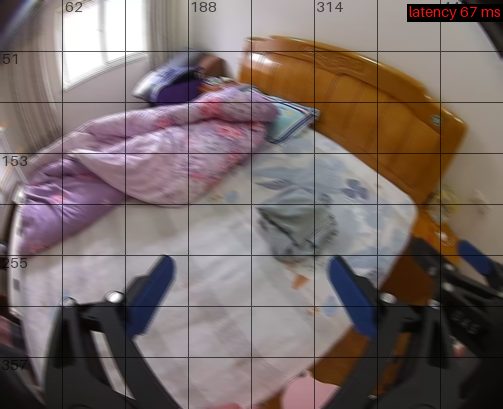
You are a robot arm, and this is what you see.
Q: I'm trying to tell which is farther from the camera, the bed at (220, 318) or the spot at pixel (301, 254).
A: The spot at pixel (301, 254).
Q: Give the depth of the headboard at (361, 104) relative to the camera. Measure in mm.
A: Approximately 842 mm.
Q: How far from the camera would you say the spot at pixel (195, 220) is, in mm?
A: Approximately 695 mm.
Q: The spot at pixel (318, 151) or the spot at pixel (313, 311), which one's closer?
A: The spot at pixel (313, 311).
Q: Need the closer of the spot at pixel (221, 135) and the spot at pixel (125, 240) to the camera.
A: The spot at pixel (125, 240).
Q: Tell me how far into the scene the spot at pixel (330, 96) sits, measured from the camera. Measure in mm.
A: Approximately 979 mm.
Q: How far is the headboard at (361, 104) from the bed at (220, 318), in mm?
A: Approximately 1183 mm.
